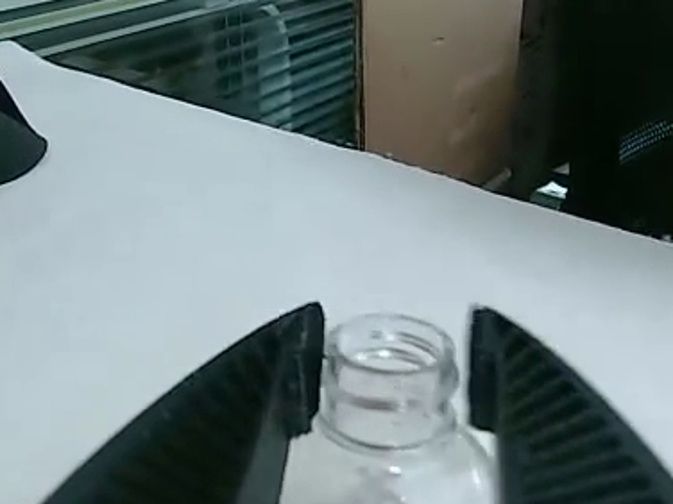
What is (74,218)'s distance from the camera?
1.422 ft

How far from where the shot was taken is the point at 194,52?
94.5cm

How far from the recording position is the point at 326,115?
3.794 feet

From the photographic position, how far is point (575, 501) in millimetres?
89

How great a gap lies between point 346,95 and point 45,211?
29.49 inches

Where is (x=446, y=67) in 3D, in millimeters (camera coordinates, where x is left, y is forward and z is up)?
(-159, 1155, 268)

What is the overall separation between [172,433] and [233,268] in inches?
11.11

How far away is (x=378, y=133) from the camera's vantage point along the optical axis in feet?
3.49

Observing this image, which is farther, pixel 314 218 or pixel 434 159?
pixel 434 159

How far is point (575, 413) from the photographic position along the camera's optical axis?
0.10 metres

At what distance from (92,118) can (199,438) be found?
1.644ft

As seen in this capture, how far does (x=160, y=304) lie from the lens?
1.175 ft

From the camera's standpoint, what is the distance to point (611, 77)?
50.1cm

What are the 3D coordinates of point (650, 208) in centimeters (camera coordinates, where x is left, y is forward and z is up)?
(-21.5, 54.2, 3.0)

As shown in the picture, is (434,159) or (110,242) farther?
(434,159)

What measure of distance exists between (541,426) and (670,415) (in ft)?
0.69

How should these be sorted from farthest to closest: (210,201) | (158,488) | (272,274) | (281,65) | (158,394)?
1. (281,65)
2. (210,201)
3. (272,274)
4. (158,394)
5. (158,488)

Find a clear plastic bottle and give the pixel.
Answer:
(391, 365)
